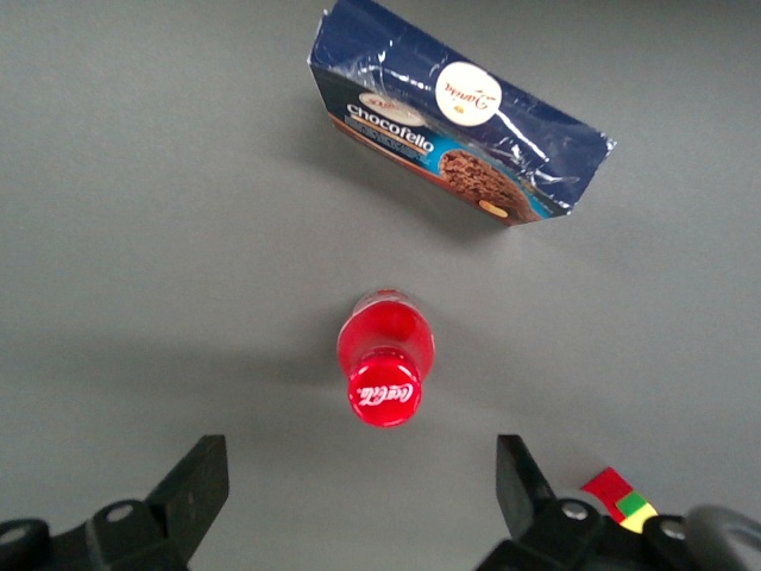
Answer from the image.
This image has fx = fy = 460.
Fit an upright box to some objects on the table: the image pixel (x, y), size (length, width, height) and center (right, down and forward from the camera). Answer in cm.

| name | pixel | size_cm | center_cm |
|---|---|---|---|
| red coca-cola bottle | [385, 347] | [4.1, 4.0, 18.3] | [0.3, 2.3, 25.9] |

